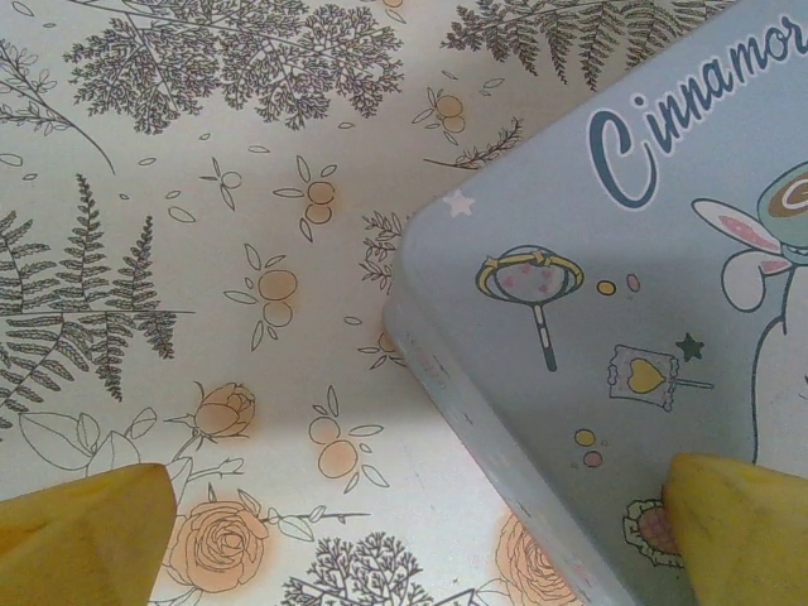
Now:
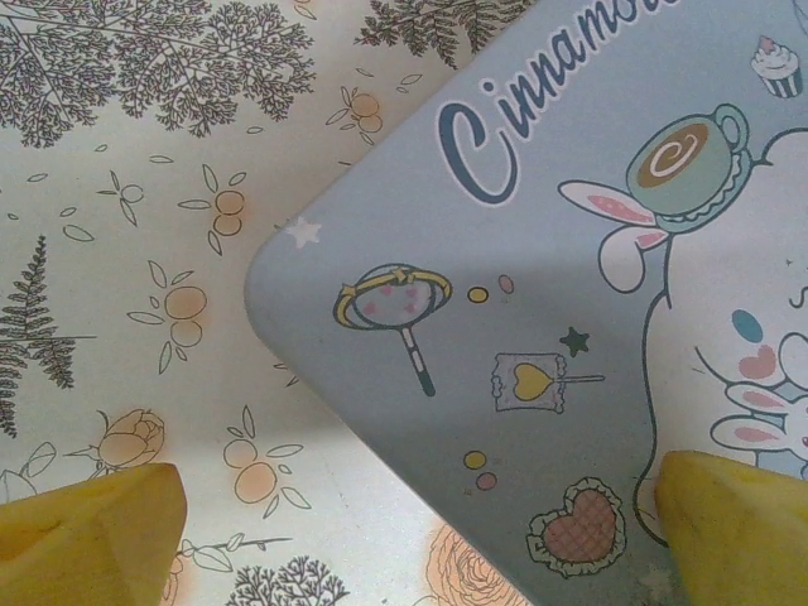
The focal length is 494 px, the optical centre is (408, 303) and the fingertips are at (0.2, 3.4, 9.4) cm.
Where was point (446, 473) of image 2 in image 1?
[557, 445]
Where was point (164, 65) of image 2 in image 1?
[264, 61]
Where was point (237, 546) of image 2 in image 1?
[319, 517]
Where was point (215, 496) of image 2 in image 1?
[300, 469]
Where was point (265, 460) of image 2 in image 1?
[347, 438]
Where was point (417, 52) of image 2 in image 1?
[499, 57]
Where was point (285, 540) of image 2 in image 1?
[364, 516]
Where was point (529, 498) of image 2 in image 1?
[630, 483]
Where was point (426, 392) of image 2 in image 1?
[548, 366]
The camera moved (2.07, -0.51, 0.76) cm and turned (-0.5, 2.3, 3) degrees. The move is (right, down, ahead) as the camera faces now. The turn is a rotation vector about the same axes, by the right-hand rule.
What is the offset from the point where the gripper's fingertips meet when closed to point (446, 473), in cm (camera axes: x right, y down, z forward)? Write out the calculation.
Match in image 1: (557, 445)
Lens distortion: small
Corrected for the turn = (557, 445) rotated by (0.5, -2.3, -3) degrees = (542, 431)
Shift in x = 542 − 446 = 96 px
Pixels from centre = 542 − 408 = 134 px
Depth = (focal length × move right − pixels from centre × move ahead) ÷ shift = (494 × 2.07 − 134 × 0.76) ÷ 96 = (1022.58 − 101.84) ÷ 96 = 920.74 ÷ 96 = 9.6 cm
Right of the camera = (x − centre x) × depth ÷ focal length = (446 − 408) × 9.6 ÷ 494 = 0.7 cm
Down from the camera = (y − centre y) × depth ÷ focal length = (473 − 303) × 9.6 ÷ 494 = 3.3 cm
From the fingertips = (right, down, depth) − fingertips = (0.7, 3.3, 9.6) − (0.2, 3.4, 9.4) = (0.5, -0.1, 0.2) cm
Would closing now pinch that exact spot? yes
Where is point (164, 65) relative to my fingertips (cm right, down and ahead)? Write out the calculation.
Match in image 1: (264, 61)
Lens distortion: small
Corrected for the turn = (264, 61) rotated by (0.5, -2.3, -3) degrees = (229, 61)
Shift in x = 229 − 164 = 65 px
Pixels from centre = 229 − 408 = -179 px
Depth = (focal length × move right − pixels from centre × move ahead) ÷ shift = (494 × 2.07 − (-179) × 0.76) ÷ 65 = (1022.58 − (-136.04)) ÷ 65 = 1158.62 ÷ 65 = 17.8 cm
Right of the camera ≈ -8.9 cm
Down from the camera ≈ -8.7 cm
From the fingertips = (right, down, depth) − fingertips = (-8.9, -8.7, 17.8) − (0.2, 3.4, 9.4) = (-9.1, -12.1, 8.4) cm
Would closing now pinch that exact spot? no
